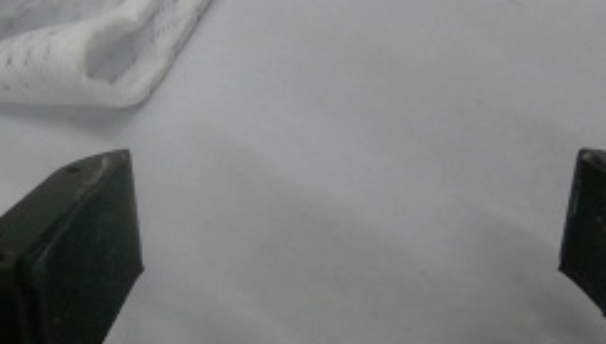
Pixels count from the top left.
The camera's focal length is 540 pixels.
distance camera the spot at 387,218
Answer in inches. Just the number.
4.8

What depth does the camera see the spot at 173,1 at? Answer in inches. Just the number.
6.1

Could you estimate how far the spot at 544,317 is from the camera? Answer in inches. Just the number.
4.2

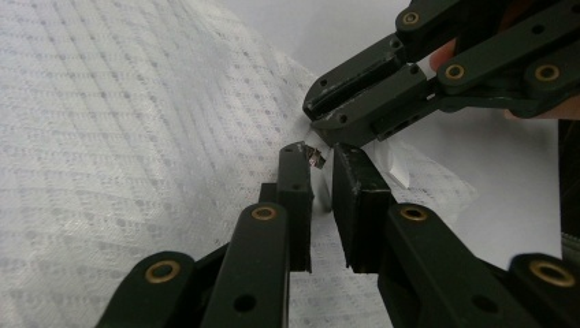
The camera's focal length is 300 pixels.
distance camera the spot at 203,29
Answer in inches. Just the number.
4.7

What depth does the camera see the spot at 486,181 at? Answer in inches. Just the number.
6.3

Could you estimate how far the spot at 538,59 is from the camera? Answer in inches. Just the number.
3.3

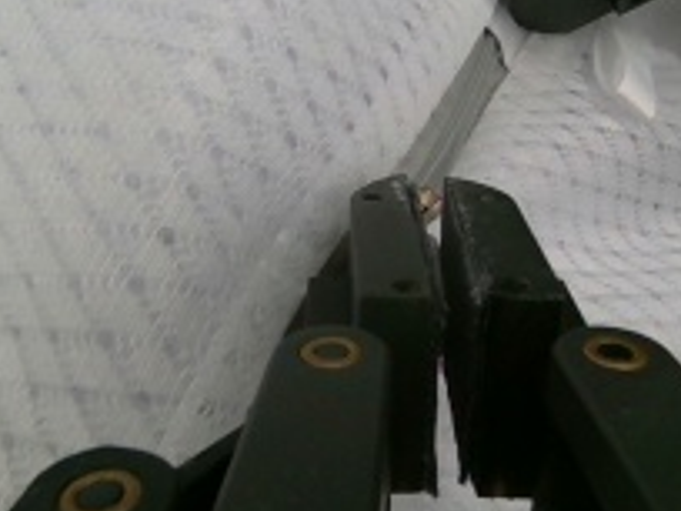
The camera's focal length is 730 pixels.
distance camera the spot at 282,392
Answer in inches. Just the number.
2.7

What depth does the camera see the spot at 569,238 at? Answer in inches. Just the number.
6.2

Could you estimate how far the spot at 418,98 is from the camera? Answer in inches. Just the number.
5.7

